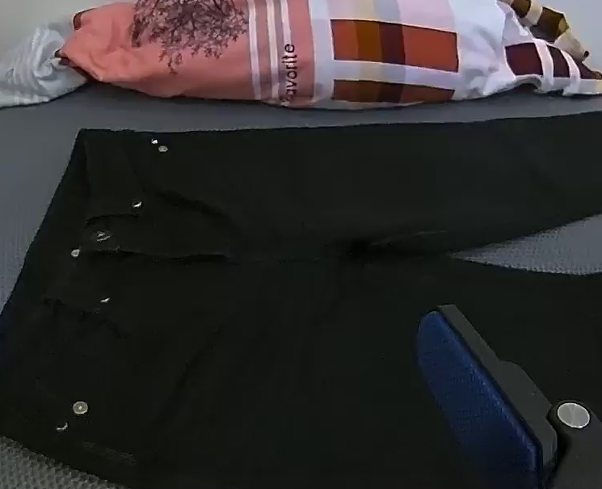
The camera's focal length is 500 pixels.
the spot at pixel (460, 29) depth value: 0.587 m
the spot at pixel (588, 166) z distance from camera: 0.542 m
the spot at pixel (456, 360) vs the spot at pixel (486, 267) closest: the spot at pixel (456, 360)
the spot at pixel (46, 157) depth (from camera): 0.519 m
straight-line distance the spot at pixel (219, 453) to the spot at pixel (486, 267): 0.270 m
depth order the spot at pixel (86, 252) vs the spot at pixel (219, 453) - farther: the spot at pixel (86, 252)
